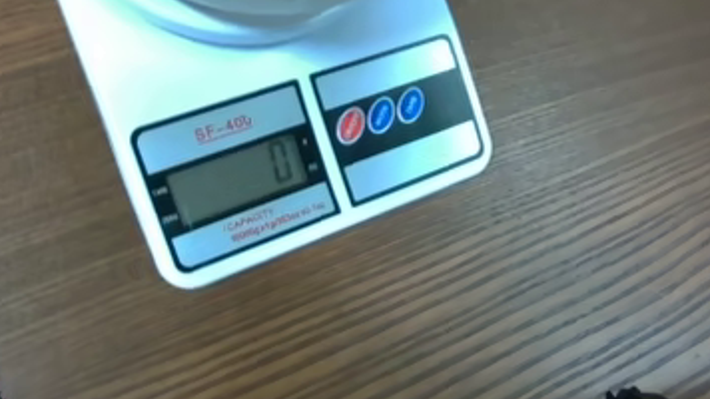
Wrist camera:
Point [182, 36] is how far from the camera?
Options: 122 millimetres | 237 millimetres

237 millimetres

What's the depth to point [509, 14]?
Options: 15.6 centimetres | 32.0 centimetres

32.0 centimetres

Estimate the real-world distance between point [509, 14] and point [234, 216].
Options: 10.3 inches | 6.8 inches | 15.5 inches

6.8 inches

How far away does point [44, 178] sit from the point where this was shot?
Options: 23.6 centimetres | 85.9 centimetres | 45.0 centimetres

23.6 centimetres

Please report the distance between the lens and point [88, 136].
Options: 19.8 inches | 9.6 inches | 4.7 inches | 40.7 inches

9.6 inches

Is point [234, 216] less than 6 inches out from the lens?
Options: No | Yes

No

